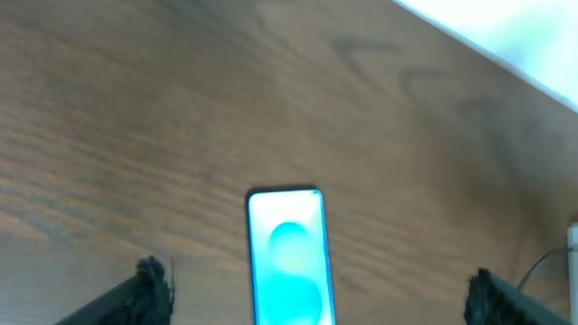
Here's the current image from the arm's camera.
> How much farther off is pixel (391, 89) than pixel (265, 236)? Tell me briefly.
Depth difference is 10.8 centimeters.
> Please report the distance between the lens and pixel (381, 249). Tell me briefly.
I'd say 41.5 centimeters.
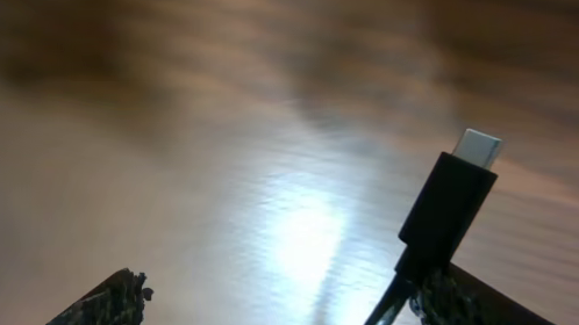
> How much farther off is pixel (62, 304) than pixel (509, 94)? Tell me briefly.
Depth difference is 9.4 centimeters.
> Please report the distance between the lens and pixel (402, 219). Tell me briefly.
I'd say 15.2 centimeters.
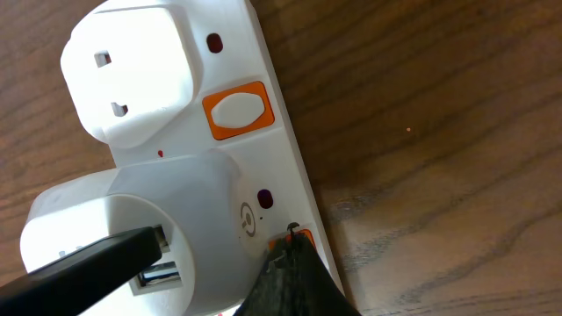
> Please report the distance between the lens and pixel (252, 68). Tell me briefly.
I'd say 9.9 centimeters.
